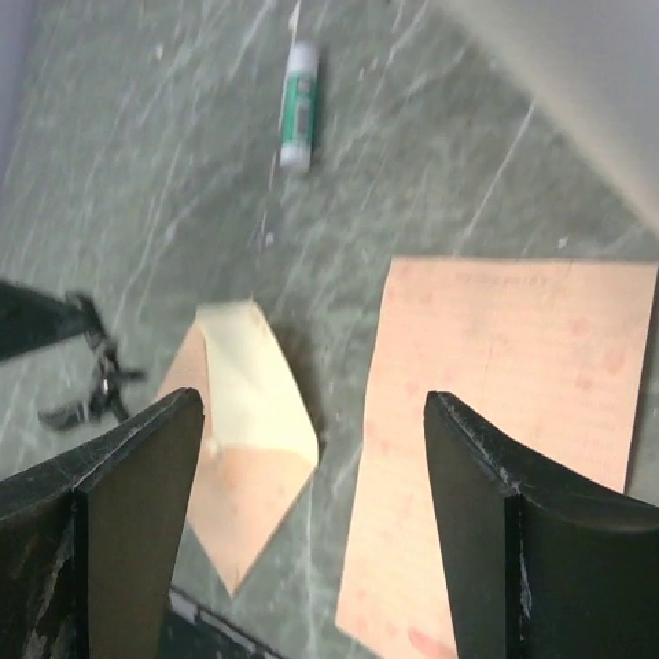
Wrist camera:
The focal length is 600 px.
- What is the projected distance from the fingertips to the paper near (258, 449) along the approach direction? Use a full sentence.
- Moving straight along its axis, the tool tip reaches the level of the paper near (258, 449) after 10.8cm.
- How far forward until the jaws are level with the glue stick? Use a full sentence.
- The axial distance from the jaws to the glue stick is 27.7cm.
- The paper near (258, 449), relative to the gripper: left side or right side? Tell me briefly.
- The paper near (258, 449) lies to the gripper's left.
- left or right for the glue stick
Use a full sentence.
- In this image, the glue stick sits on the gripper's left.
